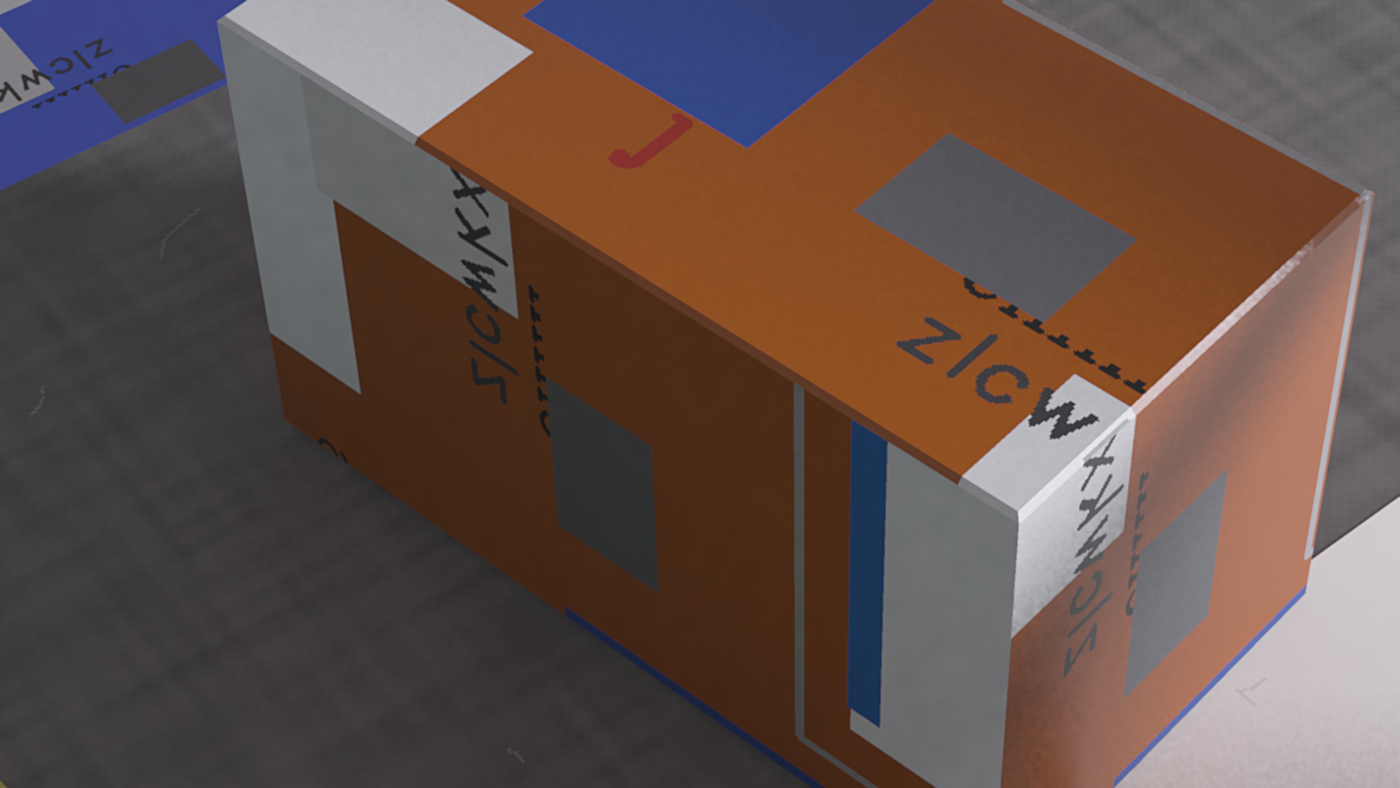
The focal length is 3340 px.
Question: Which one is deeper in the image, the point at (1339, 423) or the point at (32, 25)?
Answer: the point at (32, 25)

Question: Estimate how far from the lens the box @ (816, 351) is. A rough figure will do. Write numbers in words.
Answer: thirty-eight centimetres

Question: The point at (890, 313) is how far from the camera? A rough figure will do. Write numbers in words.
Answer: thirty-nine centimetres

